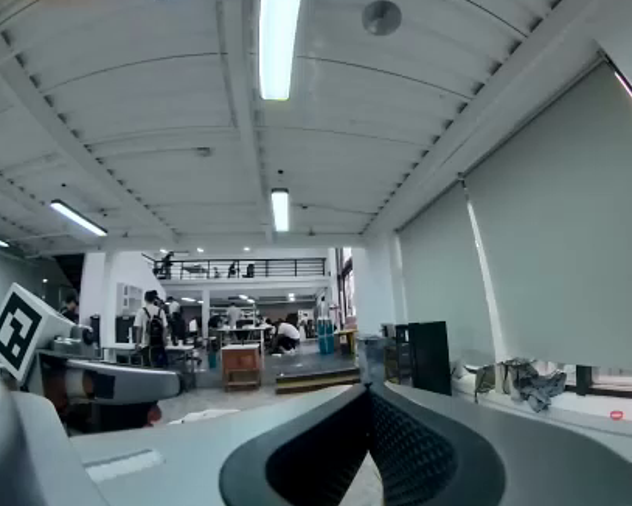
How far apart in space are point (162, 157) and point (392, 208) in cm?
312.9

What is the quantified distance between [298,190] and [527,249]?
110.44 inches

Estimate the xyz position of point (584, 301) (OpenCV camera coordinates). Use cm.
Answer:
(172.3, 29.7, 88.5)

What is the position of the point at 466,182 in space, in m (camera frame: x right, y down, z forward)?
(1.593, -0.804, 2.151)

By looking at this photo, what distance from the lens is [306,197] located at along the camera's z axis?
3.49 metres

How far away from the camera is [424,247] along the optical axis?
120.33 inches

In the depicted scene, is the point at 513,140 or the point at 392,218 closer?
the point at 513,140

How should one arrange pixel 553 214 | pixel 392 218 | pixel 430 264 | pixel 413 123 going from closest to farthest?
1. pixel 553 214
2. pixel 413 123
3. pixel 430 264
4. pixel 392 218

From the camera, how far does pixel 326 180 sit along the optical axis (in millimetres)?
3068

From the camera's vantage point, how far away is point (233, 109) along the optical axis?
1.91m

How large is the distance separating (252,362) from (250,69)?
409.1 centimetres

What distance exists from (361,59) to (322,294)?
16.836 ft

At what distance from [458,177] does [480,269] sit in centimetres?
107.3

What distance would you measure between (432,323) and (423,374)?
19.45 inches

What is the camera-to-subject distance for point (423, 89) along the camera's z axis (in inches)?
64.15

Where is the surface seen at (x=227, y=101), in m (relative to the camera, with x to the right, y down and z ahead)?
(-0.790, -1.274, 1.827)

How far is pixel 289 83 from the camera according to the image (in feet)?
4.25

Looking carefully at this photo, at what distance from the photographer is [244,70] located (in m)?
1.43

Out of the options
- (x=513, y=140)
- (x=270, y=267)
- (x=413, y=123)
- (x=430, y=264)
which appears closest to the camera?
(x=513, y=140)

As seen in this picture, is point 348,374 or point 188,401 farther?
point 348,374

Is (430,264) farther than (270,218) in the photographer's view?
No

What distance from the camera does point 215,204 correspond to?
11.768 ft

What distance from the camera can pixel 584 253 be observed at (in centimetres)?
90.6
